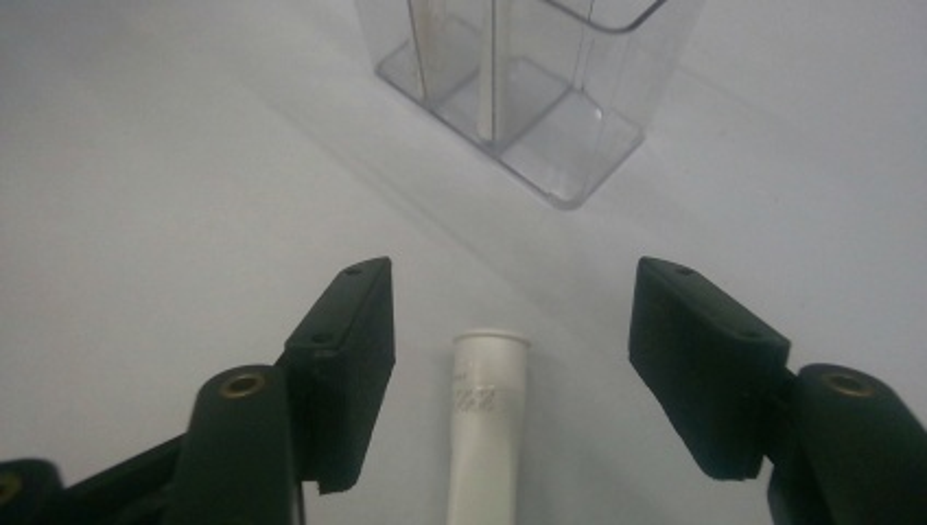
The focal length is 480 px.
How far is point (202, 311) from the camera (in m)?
0.185
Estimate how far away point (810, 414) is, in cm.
6.0
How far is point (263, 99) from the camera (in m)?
0.233
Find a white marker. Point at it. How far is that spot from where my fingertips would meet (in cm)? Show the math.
Where the fingertips would meet: at (500, 290), depth ≈ 11.2 cm
White marker: at (488, 436), depth ≈ 14.0 cm
Ahead = object depth - fingertip depth = 14.0 - 11.2 = 2.8 cm
Right of the fingertips ≈ -0.1 cm
Down from the fingertips ≈ 4.5 cm
Distance = √(ahead² + right² + down²) = √(2.8² + (-0.1)² + 4.5²) = 5.3 cm
